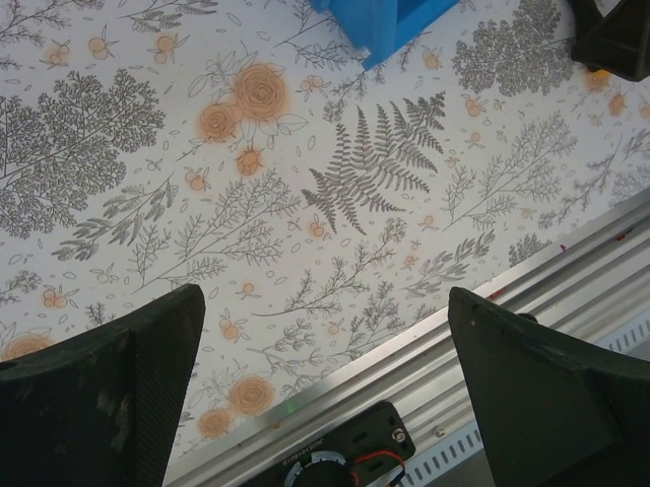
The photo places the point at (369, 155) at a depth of 35.1 cm.
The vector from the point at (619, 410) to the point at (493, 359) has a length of 4.6 cm.
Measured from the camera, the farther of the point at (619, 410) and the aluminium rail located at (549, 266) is the aluminium rail located at (549, 266).
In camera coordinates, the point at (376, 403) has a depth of 39.7 cm.
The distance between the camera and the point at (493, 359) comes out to 11.3 cm.
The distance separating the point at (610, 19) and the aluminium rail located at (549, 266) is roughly 22.9 cm.
